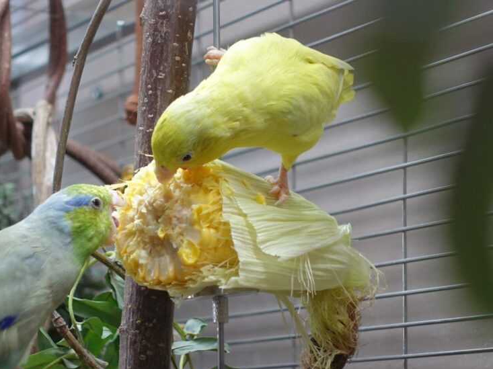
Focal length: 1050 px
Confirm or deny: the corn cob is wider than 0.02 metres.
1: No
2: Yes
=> 2
